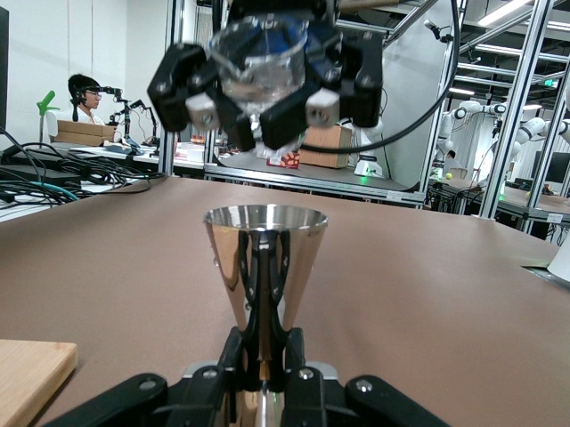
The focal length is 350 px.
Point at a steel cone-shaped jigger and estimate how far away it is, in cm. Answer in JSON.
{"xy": [264, 244], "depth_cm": 10.8}
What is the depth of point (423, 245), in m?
0.75
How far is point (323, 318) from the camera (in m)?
0.38
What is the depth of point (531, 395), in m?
0.29
